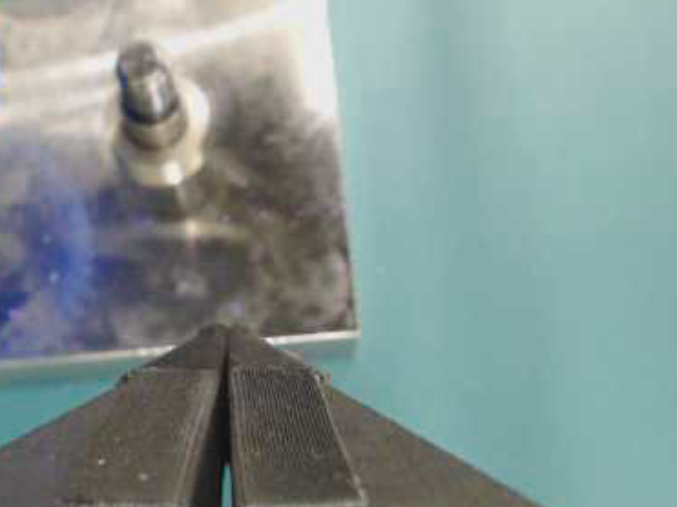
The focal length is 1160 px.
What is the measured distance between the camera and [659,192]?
0.329 meters

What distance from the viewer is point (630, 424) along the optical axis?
309mm

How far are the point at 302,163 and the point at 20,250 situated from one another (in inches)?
2.97

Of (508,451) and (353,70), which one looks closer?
(508,451)

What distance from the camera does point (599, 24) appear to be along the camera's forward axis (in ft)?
1.129

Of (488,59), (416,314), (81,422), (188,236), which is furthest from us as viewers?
(488,59)

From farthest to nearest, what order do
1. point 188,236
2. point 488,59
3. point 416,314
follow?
1. point 488,59
2. point 416,314
3. point 188,236

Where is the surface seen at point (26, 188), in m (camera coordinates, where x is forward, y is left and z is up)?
(0.297, 0.081, 0.017)

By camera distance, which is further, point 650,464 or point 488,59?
point 488,59

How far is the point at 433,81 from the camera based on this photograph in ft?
1.106

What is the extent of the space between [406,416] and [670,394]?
7.0 centimetres

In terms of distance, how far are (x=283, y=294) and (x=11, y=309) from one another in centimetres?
6.9

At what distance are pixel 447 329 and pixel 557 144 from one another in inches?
2.45

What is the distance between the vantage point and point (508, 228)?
12.77 inches

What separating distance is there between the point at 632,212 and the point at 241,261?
111 millimetres

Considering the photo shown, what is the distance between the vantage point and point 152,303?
0.948 feet

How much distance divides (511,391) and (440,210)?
0.054 metres

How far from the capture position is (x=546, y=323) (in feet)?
1.039

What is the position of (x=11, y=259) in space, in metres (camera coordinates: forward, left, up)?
(0.291, 0.083, -0.001)

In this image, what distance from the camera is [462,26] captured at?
34.3 cm

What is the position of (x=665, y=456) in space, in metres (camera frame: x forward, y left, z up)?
(0.307, -0.085, -0.053)

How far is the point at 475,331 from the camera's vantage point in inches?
12.41

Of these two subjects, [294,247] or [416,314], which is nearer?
[294,247]
